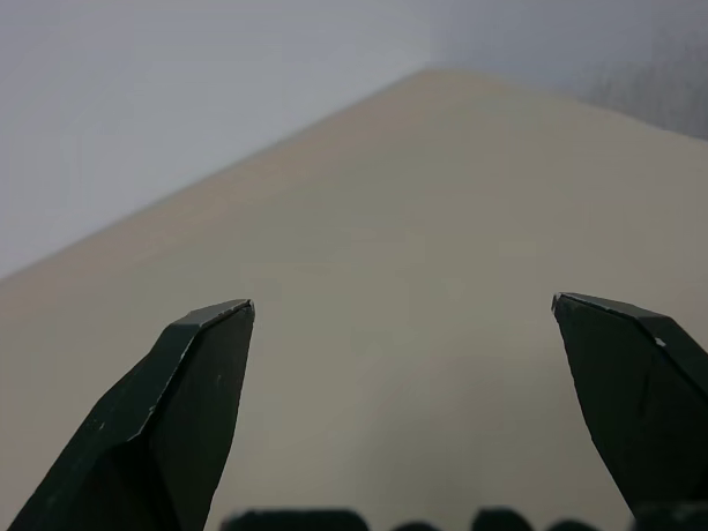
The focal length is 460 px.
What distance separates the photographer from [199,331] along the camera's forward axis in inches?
2.94

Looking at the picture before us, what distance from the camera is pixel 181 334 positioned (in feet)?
0.242

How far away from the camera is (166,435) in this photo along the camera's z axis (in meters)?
0.061

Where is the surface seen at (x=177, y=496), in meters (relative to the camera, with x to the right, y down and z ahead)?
(-0.025, 0.033, 0.063)

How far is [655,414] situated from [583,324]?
2.3cm

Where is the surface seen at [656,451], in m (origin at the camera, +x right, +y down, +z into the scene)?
(0.047, 0.029, 0.070)

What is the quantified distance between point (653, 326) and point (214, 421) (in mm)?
74

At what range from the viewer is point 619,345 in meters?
0.079

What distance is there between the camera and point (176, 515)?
63 mm

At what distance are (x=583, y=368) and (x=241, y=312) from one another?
0.231 feet

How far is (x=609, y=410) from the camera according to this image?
0.267 ft

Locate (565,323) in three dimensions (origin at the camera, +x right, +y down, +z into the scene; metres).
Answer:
(0.046, 0.013, 0.099)

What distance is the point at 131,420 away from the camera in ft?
0.193

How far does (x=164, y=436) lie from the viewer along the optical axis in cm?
6.1

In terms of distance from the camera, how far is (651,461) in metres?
0.071
